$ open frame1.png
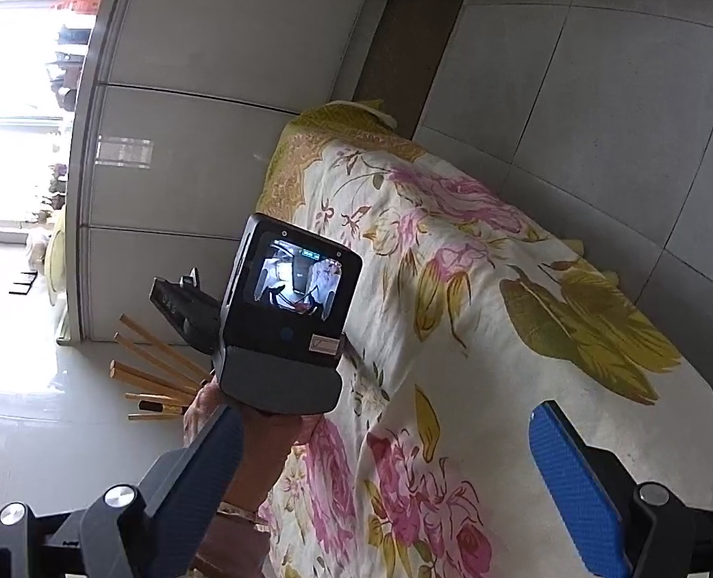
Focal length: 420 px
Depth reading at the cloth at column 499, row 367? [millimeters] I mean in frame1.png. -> 211 millimetres
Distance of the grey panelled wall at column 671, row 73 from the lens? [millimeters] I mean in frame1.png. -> 363 millimetres
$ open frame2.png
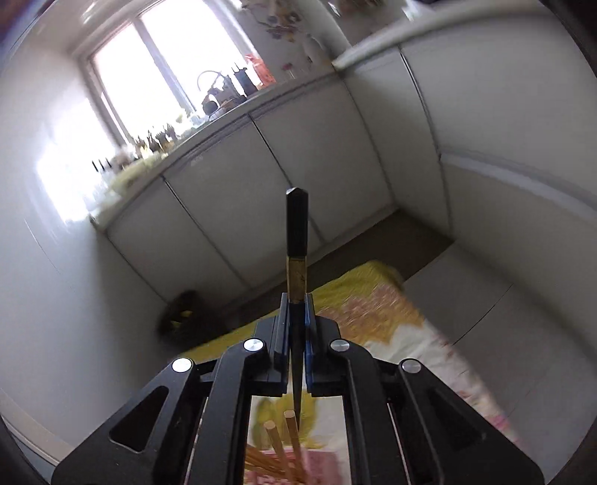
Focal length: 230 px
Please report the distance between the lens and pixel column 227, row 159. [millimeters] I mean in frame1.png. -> 1102 millimetres
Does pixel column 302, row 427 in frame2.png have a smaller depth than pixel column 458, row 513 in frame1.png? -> no
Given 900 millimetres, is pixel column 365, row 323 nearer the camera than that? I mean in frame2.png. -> yes
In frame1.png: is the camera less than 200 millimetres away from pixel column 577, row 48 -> no
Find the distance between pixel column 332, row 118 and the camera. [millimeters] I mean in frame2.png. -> 781 millimetres
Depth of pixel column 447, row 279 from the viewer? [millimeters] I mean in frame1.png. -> 257 millimetres
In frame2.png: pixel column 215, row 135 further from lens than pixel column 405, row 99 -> yes
